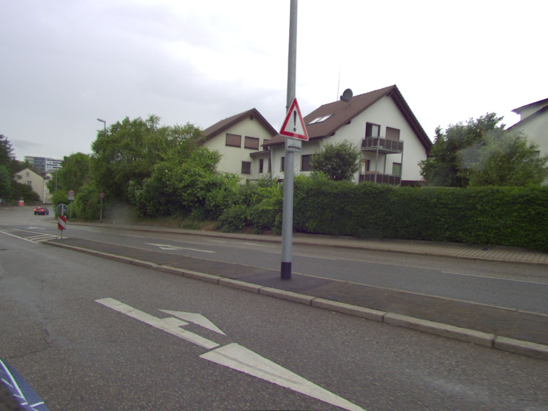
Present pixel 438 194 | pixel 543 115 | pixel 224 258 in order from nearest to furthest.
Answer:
pixel 224 258 → pixel 438 194 → pixel 543 115

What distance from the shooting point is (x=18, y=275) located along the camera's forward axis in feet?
25.4

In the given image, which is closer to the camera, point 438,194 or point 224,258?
point 224,258

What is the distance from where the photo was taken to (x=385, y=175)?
27.9 m

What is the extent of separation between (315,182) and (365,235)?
394 centimetres

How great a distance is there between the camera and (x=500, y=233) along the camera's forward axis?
11.7 meters

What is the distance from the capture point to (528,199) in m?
11.2

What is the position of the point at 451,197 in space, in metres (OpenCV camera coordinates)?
(6.75, -0.29, 12.90)

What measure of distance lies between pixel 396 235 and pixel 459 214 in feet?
8.51

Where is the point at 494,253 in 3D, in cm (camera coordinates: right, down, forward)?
(719, 152, 1099)

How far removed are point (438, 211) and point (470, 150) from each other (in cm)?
935

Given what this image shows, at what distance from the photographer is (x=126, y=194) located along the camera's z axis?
101ft

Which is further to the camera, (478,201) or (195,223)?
(195,223)

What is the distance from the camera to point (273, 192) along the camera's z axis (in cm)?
2120

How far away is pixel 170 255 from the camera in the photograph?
999cm

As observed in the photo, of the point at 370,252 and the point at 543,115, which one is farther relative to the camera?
the point at 543,115

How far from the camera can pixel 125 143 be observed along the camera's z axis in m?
29.9

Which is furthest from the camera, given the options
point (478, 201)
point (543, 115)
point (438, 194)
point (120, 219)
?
point (120, 219)

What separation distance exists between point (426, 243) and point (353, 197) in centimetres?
374

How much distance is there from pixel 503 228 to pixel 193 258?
10403mm

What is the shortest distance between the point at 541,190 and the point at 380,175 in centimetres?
1663

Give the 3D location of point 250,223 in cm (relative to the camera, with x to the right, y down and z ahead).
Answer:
(-135, 103, 2010)

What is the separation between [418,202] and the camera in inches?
533
